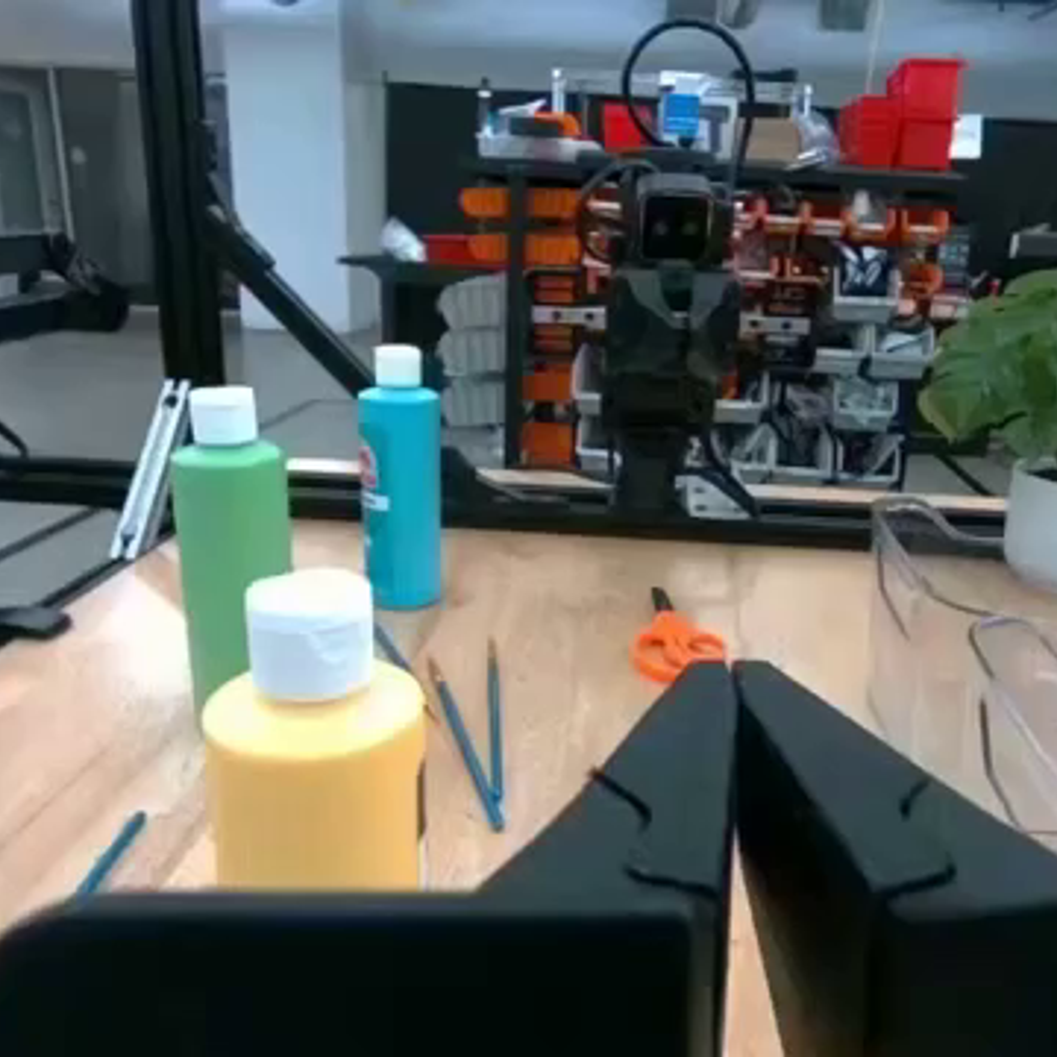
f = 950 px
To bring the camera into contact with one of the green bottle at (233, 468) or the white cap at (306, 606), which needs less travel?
the white cap

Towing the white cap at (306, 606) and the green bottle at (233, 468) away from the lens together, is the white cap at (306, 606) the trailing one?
yes

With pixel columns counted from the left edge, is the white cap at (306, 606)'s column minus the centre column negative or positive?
negative

